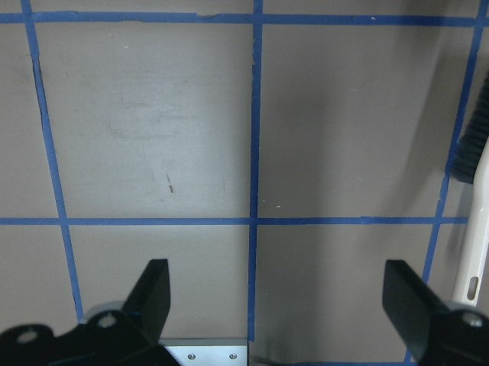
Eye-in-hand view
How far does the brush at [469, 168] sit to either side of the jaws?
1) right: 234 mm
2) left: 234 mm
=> 1
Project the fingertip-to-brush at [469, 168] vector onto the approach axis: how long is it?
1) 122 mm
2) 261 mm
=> 2
